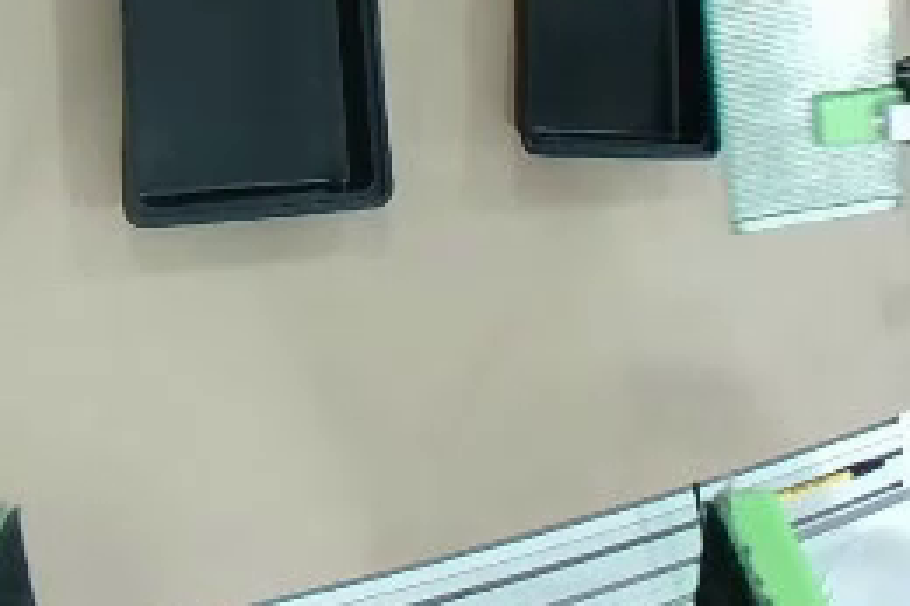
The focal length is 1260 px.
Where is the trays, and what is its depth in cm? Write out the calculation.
Pixel: (250, 26)
Edge pixels: (122, 31), (381, 18)
Size in the image = sqrt((381 - 122)^2 + (31 - 18)^2) = 259 px
Actual size ≈ 13.1 cm
Depth = focal length * actual size / size in the image = 1260 * 13.1 / 259 = 63.7 cm
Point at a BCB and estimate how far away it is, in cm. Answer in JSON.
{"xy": [803, 89], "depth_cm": 52.8}
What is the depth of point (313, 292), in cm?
65.4
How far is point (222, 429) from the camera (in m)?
0.632
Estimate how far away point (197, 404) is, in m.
0.627
